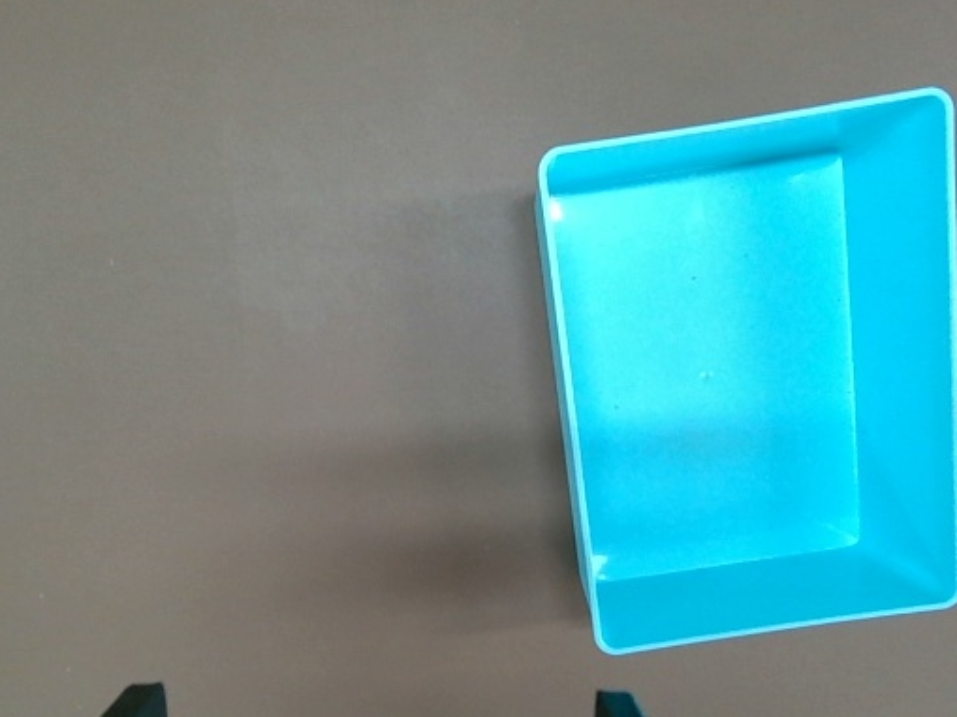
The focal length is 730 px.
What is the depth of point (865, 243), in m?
0.50
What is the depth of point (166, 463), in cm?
56.3
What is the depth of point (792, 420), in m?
0.55
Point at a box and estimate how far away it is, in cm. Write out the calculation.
Position in the image: (899, 366)
Edge pixels: (739, 121), (801, 626)
Span in pixels = √((801 - 739)² + (626 - 121)²) = 509 px
Physical span ≈ 32.0 cm
Depth = focal length · physical span / span in pixels = 730 · 32.0 / 509 = 45.9 cm
